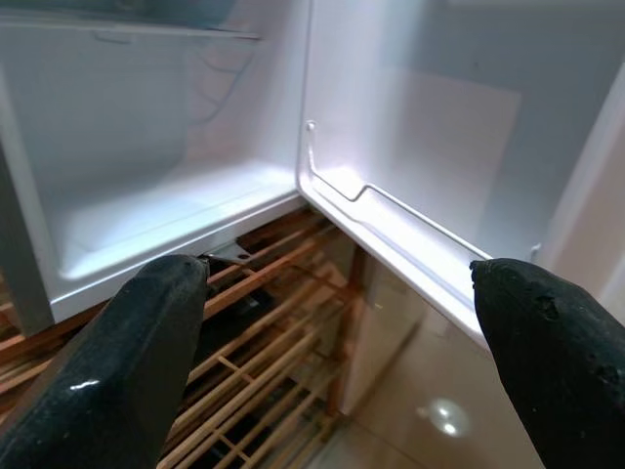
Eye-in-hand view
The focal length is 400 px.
- range to the bare door shelf at (400, 229) (millimetres): 419
- pixel (263, 155) camera depth (millimetres): 617
- further back: pixel (330, 163) or pixel (415, 84): pixel (330, 163)
